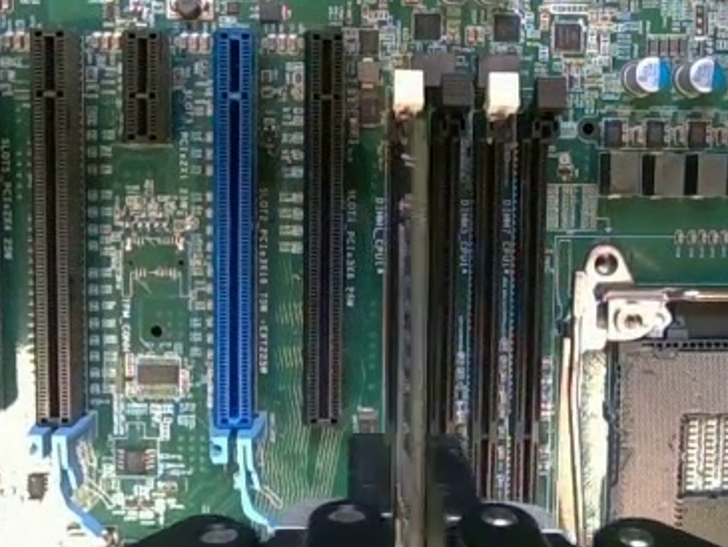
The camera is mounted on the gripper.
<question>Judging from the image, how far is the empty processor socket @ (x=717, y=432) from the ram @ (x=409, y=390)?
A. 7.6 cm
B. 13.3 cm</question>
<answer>A</answer>
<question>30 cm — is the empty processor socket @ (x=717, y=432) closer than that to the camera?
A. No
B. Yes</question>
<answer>B</answer>
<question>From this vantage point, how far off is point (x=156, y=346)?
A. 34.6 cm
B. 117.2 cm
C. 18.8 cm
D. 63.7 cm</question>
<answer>C</answer>
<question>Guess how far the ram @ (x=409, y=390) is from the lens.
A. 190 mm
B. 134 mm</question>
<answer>A</answer>
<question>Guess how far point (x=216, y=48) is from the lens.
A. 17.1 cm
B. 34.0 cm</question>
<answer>A</answer>
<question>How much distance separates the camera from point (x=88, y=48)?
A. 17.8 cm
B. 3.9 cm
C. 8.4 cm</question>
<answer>A</answer>
